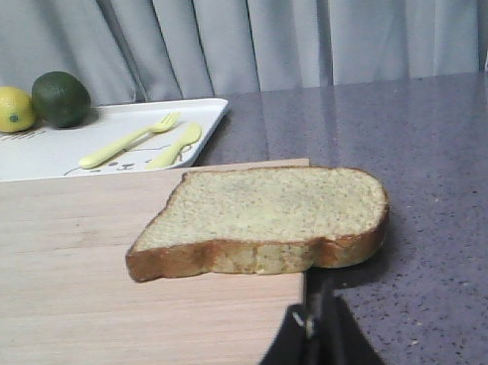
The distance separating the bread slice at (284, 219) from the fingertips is 0.165 m.
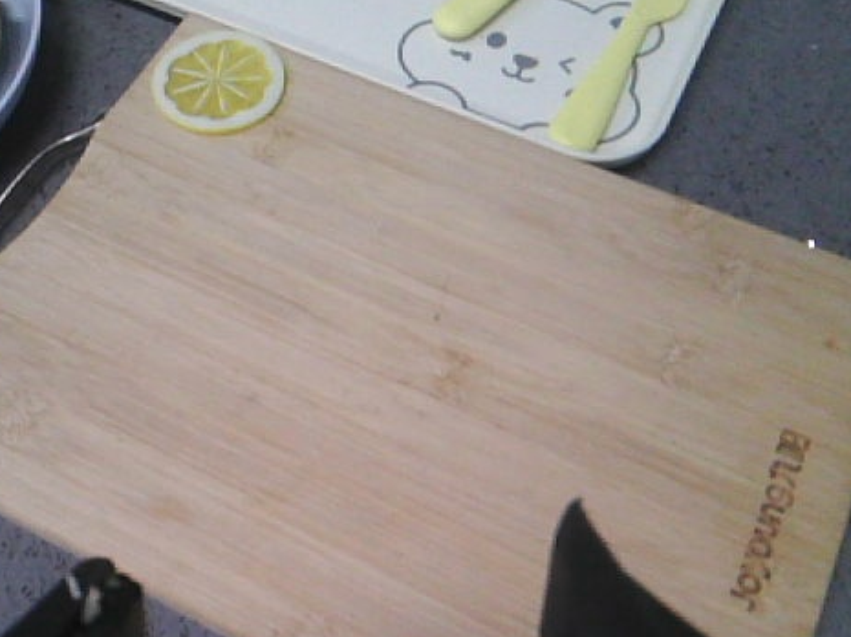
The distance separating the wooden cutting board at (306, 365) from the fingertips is 0.225 m.
